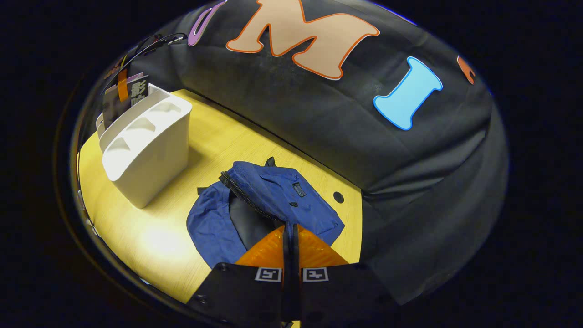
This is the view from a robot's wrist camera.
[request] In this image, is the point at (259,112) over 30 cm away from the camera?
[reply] yes
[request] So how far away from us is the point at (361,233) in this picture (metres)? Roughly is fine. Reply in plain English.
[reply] Measured from the camera, the point at (361,233) is 0.44 m away.
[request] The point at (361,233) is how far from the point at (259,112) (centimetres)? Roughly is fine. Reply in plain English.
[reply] distance from the point at (259,112) to the point at (361,233) is roughly 62 cm
